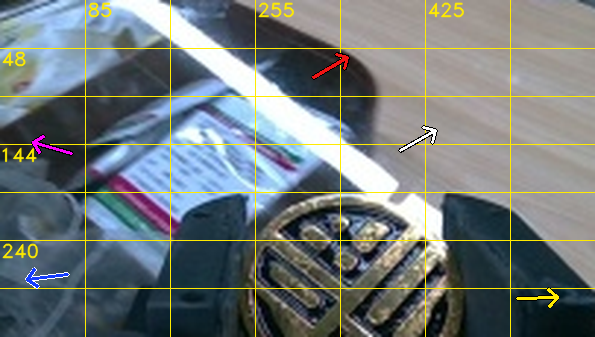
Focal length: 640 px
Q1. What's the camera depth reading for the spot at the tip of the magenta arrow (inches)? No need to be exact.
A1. 11

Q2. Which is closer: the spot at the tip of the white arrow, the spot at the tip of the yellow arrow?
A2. spot at the tip of the yellow arrow

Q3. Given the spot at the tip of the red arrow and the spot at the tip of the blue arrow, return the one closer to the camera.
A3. spot at the tip of the blue arrow

